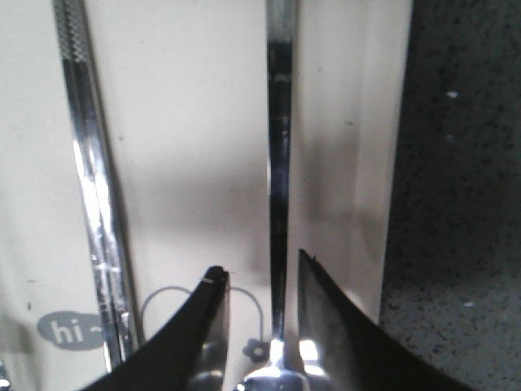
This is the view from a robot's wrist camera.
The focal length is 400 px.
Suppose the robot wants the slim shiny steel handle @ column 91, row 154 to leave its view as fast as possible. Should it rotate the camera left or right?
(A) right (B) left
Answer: (A) right
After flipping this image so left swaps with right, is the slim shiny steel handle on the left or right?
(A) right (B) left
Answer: (A) right
